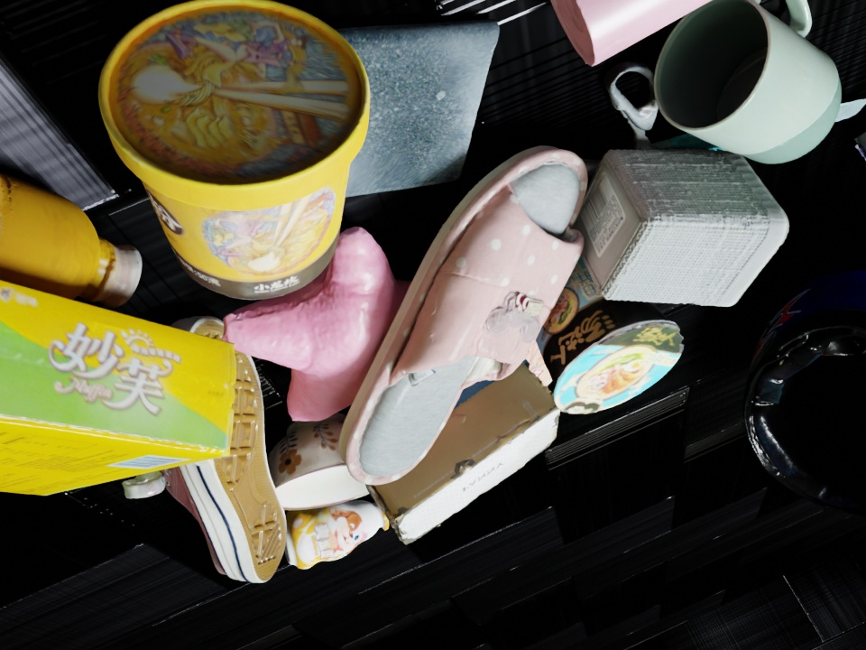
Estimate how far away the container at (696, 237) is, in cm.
59.2
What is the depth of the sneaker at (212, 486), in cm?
61.5
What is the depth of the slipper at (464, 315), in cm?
57.0
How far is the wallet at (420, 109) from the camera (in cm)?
49.2
